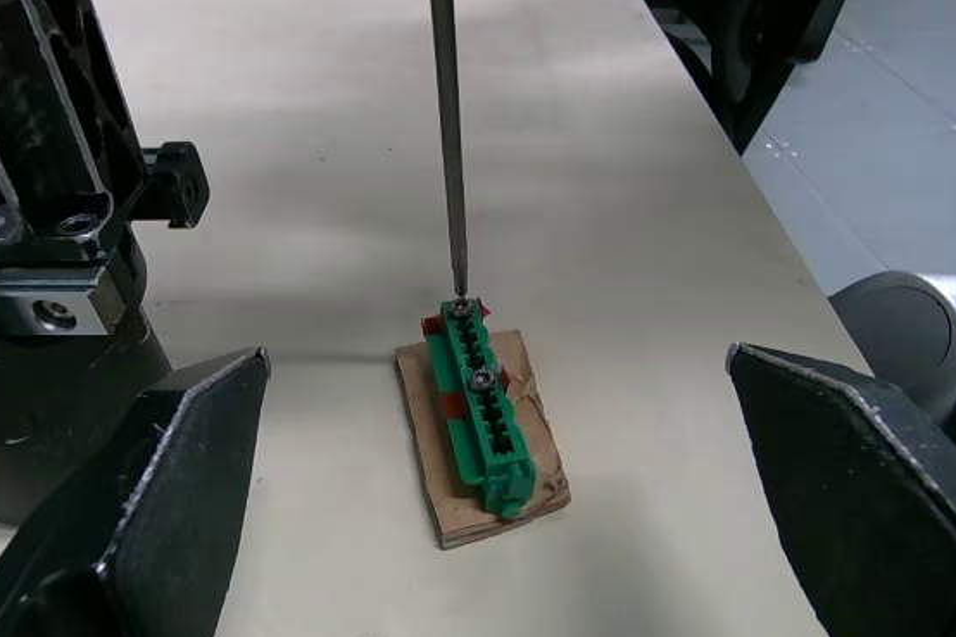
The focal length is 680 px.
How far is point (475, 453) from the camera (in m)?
0.131
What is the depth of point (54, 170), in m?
0.091
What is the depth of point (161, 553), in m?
0.065
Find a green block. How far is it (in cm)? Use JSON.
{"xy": [494, 461], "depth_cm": 12.3}
